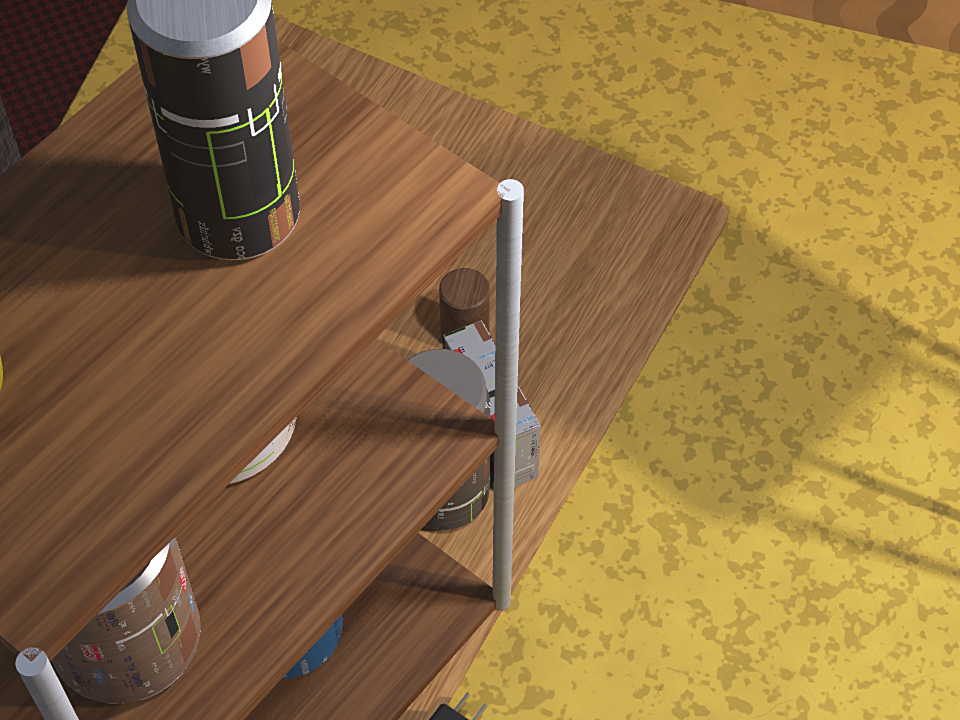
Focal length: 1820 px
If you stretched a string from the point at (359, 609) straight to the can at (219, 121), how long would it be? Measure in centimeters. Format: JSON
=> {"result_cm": 50.6}
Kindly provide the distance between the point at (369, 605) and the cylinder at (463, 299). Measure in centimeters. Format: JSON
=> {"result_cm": 21.2}
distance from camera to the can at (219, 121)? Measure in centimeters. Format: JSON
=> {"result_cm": 68.9}
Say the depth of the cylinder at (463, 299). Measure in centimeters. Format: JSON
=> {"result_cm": 119.9}
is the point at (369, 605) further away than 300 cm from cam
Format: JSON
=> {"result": false}
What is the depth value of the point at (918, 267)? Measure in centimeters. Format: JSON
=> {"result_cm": 128.6}
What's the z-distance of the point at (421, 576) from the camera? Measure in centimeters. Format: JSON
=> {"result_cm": 114.3}
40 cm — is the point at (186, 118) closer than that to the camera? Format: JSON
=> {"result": false}
